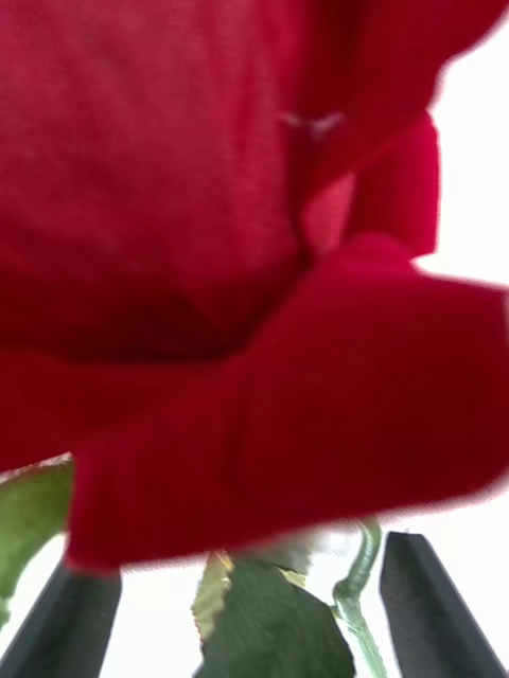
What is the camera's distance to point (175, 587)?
0.121m
